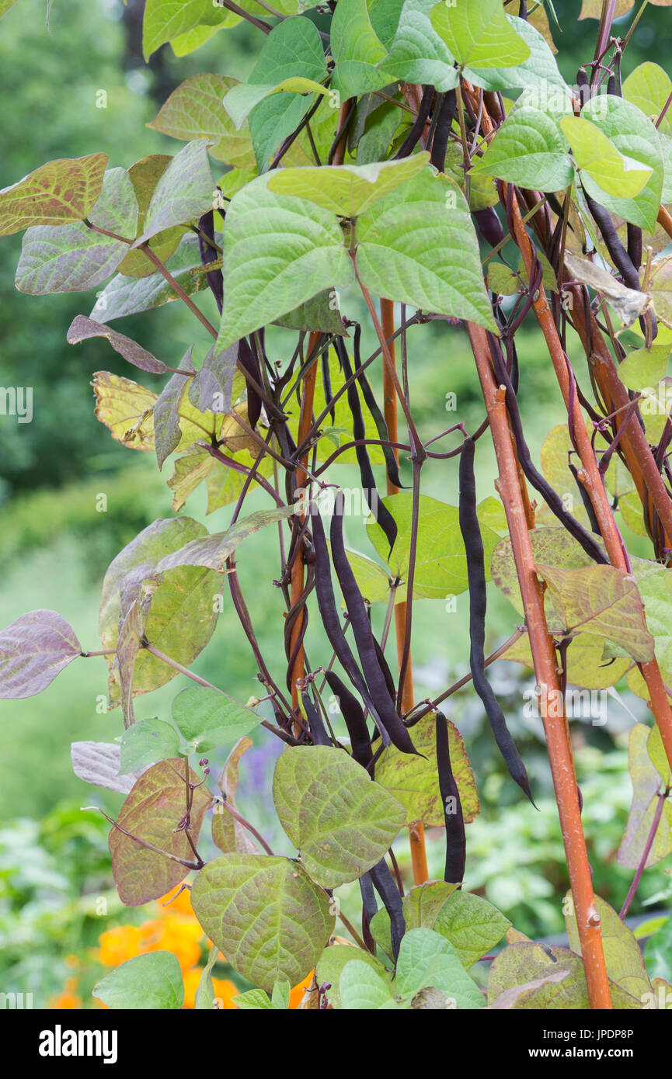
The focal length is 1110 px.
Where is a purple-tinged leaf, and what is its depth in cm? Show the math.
Location: (168, 608)
Endpoints: (127, 705), (176, 519)
Size in the image = sqrt((176 - 127)**2 + (705 - 519)**2) = 192 px
True size ~ 12.0 cm
Distance = focal length * true size / size in the image = 1110 * 12.0 / 192 = 69.4 cm
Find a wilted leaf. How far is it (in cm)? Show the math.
Location: (155, 830)
Endpoints: (130, 905), (180, 760)
Size in the image = sqrt((180 - 130)**2 + (905 - 760)**2) = 153 px
True size ~ 9.0 cm
Distance = focal length * true size / size in the image = 1110 * 9.0 / 153 = 65.3 cm
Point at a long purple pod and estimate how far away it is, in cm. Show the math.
Location: (365, 638)
Endpoints: (337, 493), (402, 752)
Size in the image = sqrt((402 - 337)**2 + (752 - 493)**2) = 267 px
True size ~ 14.6 cm
Distance = focal length * true size / size in the image = 1110 * 14.6 / 267 = 60.7 cm
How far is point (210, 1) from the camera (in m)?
0.67
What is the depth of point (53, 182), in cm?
60.3
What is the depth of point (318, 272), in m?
0.50
